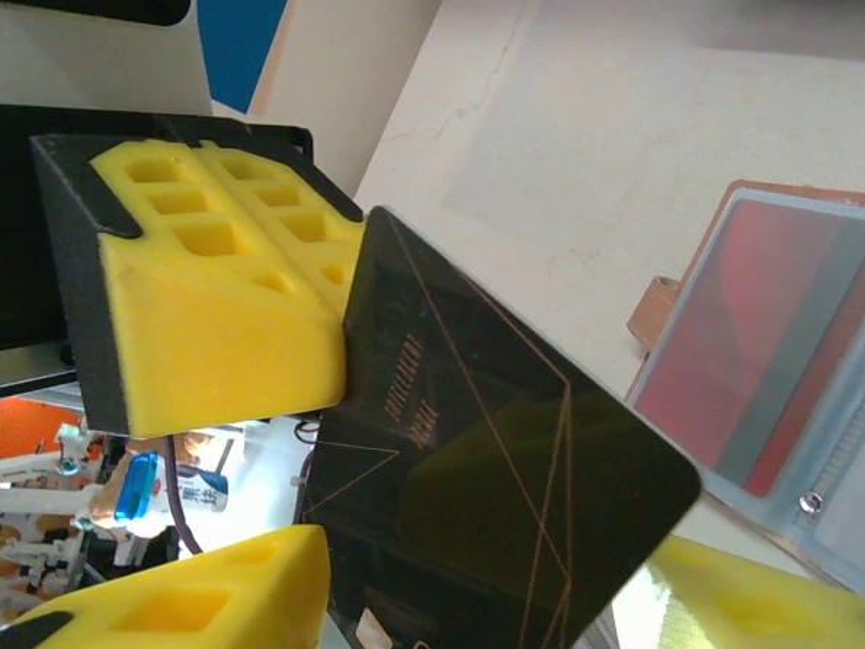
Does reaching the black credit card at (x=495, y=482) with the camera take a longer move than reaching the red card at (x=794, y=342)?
no
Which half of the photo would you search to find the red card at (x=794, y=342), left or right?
right
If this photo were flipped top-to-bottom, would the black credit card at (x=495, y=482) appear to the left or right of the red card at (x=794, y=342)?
left
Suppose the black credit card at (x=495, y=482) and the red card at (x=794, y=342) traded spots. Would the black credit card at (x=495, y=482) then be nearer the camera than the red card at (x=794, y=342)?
no
